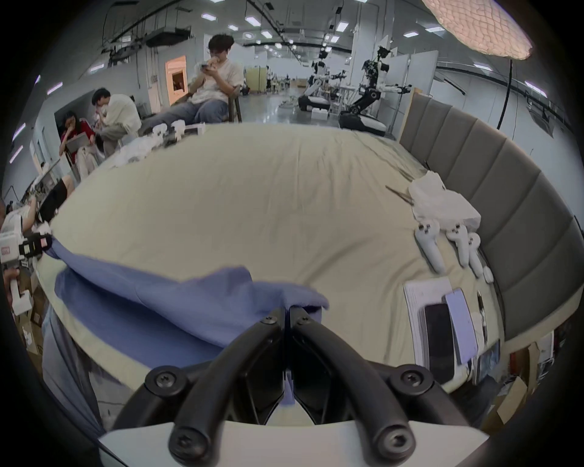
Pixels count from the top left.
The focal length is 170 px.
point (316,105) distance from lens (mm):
3003
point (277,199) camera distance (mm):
396
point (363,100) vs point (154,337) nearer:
point (154,337)
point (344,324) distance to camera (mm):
228
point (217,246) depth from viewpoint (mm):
300
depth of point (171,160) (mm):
526
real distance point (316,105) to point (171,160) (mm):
3624
